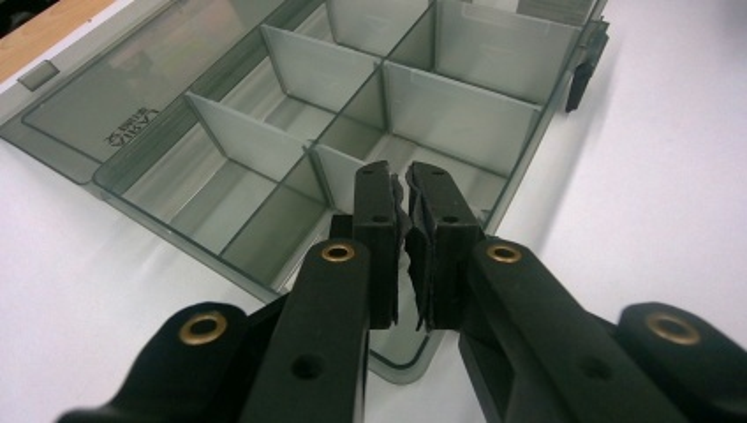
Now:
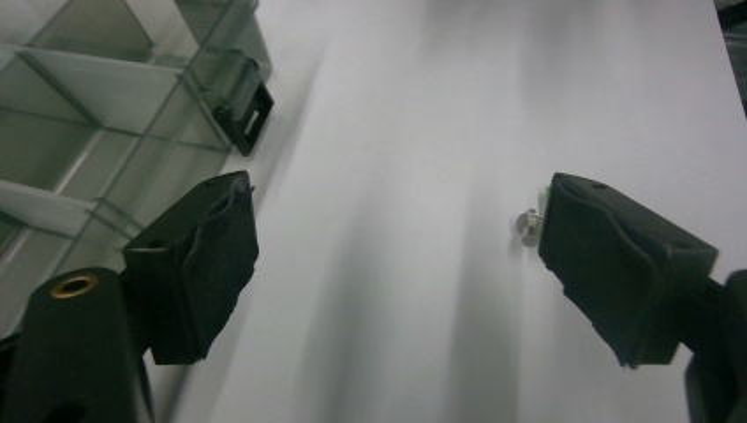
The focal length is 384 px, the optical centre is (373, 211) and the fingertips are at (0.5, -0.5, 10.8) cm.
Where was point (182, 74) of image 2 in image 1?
[582, 31]
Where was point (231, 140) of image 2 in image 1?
[571, 94]
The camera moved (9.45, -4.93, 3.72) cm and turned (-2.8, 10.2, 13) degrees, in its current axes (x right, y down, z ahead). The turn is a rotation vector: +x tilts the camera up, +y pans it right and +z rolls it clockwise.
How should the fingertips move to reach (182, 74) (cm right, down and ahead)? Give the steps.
In image 1: (582, 31)
Lens distortion: small
Without the rotation = (582, 31) rotated by (2.8, -10.2, -13) degrees = (461, -13)
Parallax in x = 461 − 182 = 279 px
Pixels from centre = 461 − 373 = 88 px
Depth = (focal length × move right − pixels from centre × move ahead) / parallax = (384 × 9.45 − 88 × 3.72) / 279 = (3628.8 − 327.36) / 279 = 3301.44 / 279 = 11.8 cm
Right of the camera = (x − centre x) × depth / focal length = (182 − 373) × 11.8 / 384 = -5.9 cm
Down from the camera = (y − centre y) × depth / focal length = (74 − 211) × 11.8 / 384 = -4.2 cm
Offset = (right, down, depth) − fingertips = (-5.9, -4.2, 11.8) − (0.5, -0.5, 10.8) = (-6.4, -3.7, 1.0) cm
Between the fingers? no
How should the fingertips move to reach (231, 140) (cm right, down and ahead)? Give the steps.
In image 1: (571, 94)
Lens distortion: small
Without the rotation = (571, 94) rotated by (2.8, -10.2, -13) degrees = (463, 49)
Parallax in x = 463 − 231 = 232 px
Pixels from centre = 463 − 373 = 90 px
Depth = (focal length × move right − pixels from centre × move ahead) / parallax = (384 × 9.45 − 90 × 3.72) / 232 = (3628.8 − 334.8) / 232 = 3294 / 232 = 14.2 cm
Right of the camera = (x − centre x) × depth / focal length = (231 − 373) × 14.2 / 384 = -5.3 cm
Down from the camera = (y − centre y) × depth / focal length = (140 − 211) × 14.2 / 384 = -2.6 cm
Offset = (right, down, depth) − fingertips = (-5.3, -2.6, 14.2) − (0.5, -0.5, 10.8) = (-5.8, -2.1, 3.4) cm
Between the fingers? no
